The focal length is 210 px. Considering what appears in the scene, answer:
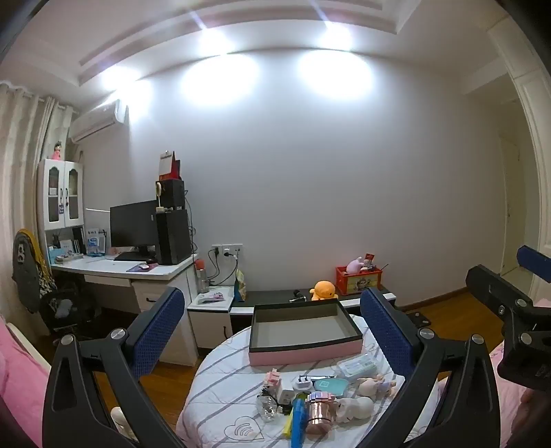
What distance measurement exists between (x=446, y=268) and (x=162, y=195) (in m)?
2.630

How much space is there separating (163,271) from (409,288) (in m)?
2.013

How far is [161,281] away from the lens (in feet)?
3.589

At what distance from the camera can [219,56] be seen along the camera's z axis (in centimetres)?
146.7

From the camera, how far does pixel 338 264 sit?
1.598 m

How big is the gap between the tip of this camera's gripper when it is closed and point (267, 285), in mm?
1556

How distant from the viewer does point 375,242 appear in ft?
5.176

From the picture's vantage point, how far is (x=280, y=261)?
1.605m

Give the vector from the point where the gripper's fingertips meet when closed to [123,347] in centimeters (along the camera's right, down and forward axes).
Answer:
(-5.5, 1.0, -7.5)

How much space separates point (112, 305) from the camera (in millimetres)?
1756

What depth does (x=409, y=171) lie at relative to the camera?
59.67 inches

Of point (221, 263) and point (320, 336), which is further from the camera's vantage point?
point (221, 263)

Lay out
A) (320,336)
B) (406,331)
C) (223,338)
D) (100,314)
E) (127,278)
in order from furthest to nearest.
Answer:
(100,314) → (223,338) → (127,278) → (320,336) → (406,331)

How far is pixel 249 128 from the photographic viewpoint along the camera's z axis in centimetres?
152.2

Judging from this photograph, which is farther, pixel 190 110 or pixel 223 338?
pixel 190 110

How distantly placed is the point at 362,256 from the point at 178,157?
5.550 feet

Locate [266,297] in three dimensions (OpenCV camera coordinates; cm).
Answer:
(-3.2, 52.0, 149.3)

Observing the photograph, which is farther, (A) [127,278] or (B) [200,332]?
(B) [200,332]

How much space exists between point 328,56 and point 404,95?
82.1cm

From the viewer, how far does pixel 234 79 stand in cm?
148.6

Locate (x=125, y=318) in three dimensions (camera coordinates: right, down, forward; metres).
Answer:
(-1.536, 0.975, 1.701)

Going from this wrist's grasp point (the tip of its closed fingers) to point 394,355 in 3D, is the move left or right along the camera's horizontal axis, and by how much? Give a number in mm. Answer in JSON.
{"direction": "right", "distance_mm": 53}

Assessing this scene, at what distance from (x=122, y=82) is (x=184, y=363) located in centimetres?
268.9

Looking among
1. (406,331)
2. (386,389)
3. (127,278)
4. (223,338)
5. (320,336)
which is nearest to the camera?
(406,331)

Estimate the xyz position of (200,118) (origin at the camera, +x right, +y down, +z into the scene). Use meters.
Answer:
(-0.579, -0.892, 1.525)

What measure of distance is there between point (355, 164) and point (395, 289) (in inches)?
45.38

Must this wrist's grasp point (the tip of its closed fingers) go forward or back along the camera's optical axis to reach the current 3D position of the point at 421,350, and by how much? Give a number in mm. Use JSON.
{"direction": "back", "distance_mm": 75}
